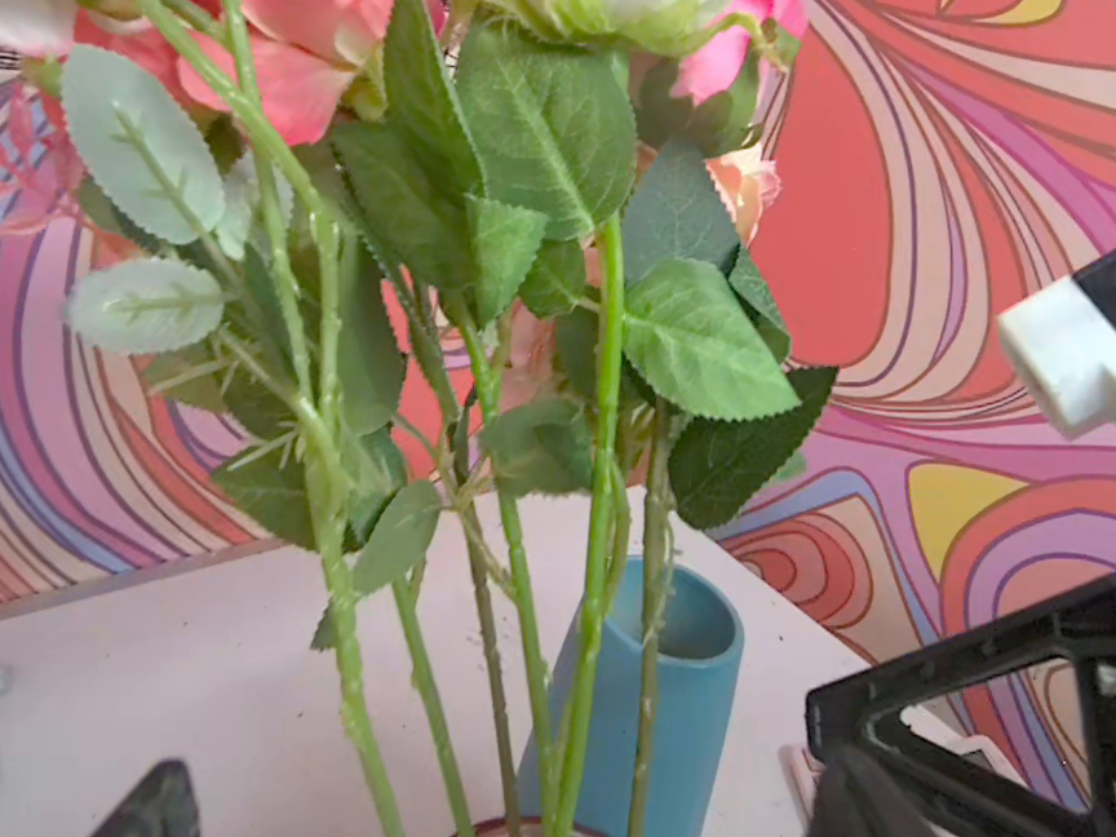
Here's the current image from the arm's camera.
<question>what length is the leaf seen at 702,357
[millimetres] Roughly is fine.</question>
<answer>It's about 39 mm long.</answer>
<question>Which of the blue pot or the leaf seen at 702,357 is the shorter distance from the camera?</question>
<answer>Pretty sure it's the leaf.</answer>
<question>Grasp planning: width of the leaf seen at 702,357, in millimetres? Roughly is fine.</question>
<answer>It's about 28 mm across.</answer>
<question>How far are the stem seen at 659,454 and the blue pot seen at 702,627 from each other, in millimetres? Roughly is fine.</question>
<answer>~224 mm</answer>
